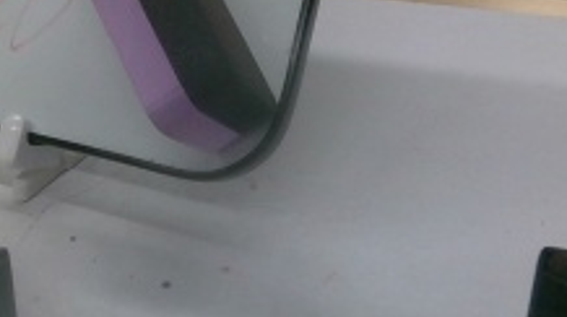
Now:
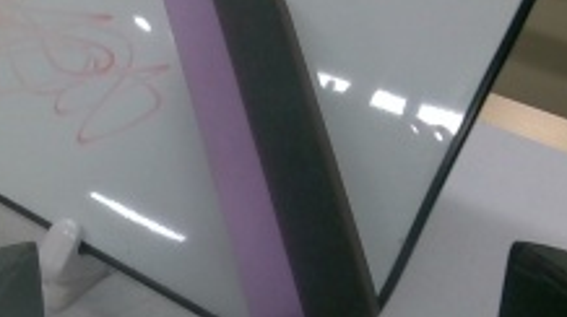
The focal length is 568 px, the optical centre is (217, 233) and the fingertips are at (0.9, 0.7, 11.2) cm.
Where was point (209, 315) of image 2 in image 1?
[145, 163]
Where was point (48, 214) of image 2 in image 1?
out of view
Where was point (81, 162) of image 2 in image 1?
[17, 66]
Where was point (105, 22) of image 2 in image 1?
out of view
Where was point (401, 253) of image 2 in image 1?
[291, 59]
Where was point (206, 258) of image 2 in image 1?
[132, 117]
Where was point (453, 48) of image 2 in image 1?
out of view
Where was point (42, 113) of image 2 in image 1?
out of view
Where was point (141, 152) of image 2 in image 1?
[64, 42]
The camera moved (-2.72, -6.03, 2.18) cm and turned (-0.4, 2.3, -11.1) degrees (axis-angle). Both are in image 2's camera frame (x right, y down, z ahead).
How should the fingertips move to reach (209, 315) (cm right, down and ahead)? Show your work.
Match in image 1: (145, 163)
Lens distortion: small
Without the rotation = (145, 163) rotated by (0.4, -2.3, 11.1) degrees = (137, 144)
Disparity in y = 144 - 315 = -171 px
Pixels from centre = 144 - 233 = -89 px
Depth = (focal length × move down - pixels from centre × move ahead) / disparity = (568 × (-6.03) - (-89) × 2.18) / (-171) = (-3425.04 - (-194.02)) / (-171) = -3231.02 / (-171) = 18.9 cm
Right of the camera = (x - centre x) × depth / focal length = (209 - 217) × 18.9 / 568 = -0.3 cm
Down from the camera = (y - centre y) × depth / focal length = (315 - 233) × 18.9 / 568 = 2.7 cm
From the fingertips = (right, down, depth) - fingertips = (-0.3, 2.7, 18.9) - (0.9, 0.7, 11.2) = (-1.2, 2.0, 7.7) cm
Between the fingers? no
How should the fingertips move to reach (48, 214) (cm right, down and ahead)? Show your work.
Match in image 1: out of view, so can't triangulate
Depth ≈ 20.9 cm
Right of the camera = (x - centre x) × depth / focal length = (48 - 217) × 20.9 / 568 = -6.2 cm
Down from the camera = (y - centre y) × depth / focal length = (214 - 233) × 20.9 / 568 = -0.7 cm
From the fingertips = (right, down, depth) - fingertips = (-6.2, -0.7, 20.9) - (0.9, 0.7, 11.2) = (-7.1, -1.4, 9.7) cm
Between the fingers? no
